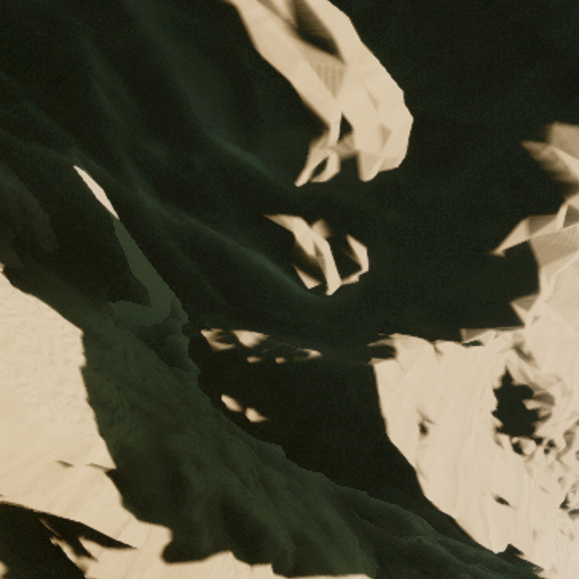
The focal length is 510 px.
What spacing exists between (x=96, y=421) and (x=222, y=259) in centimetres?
655

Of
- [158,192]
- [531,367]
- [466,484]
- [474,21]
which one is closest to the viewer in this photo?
[474,21]

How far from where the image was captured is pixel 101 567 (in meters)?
11.6

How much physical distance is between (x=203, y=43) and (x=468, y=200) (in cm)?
787

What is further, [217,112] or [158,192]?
[158,192]

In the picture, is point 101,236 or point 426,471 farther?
point 101,236

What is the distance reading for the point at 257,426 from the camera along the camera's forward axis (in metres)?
13.6

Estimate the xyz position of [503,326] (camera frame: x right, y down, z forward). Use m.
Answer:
(7.27, 1.26, 16.44)

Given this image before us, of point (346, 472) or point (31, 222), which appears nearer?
point (346, 472)

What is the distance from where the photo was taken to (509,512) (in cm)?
1474

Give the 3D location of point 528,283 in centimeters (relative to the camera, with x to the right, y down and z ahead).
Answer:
(756, -18, 1529)

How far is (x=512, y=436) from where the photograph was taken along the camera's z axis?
17667 millimetres

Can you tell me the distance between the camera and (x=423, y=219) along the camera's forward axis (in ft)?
50.0

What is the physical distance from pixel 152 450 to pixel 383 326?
8414 mm

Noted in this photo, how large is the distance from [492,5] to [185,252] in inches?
477

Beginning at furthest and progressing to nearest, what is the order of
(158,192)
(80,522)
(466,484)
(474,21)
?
(158,192) > (466,484) > (474,21) > (80,522)

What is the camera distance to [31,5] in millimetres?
12853

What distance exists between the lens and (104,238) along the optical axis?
20489mm

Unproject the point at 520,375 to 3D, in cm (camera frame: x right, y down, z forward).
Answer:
(906, 338, 1869)

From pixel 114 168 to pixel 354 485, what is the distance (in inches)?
482

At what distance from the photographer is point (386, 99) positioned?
11343mm

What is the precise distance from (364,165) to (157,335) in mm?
42632

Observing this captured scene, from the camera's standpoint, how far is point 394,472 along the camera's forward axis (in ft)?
44.8
